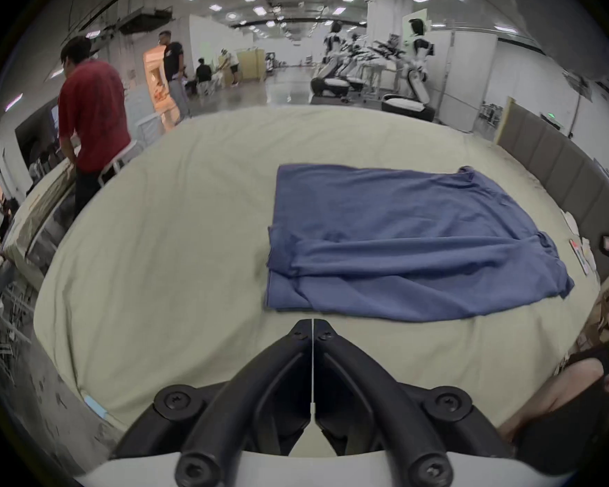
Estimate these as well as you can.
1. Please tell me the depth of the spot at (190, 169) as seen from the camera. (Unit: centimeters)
approximately 41.0 cm
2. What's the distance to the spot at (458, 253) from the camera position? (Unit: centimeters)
approximately 24.8 cm
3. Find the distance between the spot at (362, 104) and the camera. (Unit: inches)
approximately 107.8 in
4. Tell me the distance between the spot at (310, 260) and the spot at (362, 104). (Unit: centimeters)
approximately 360.7 cm
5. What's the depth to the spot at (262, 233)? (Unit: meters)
approximately 0.274 m
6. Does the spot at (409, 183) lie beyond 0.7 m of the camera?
no
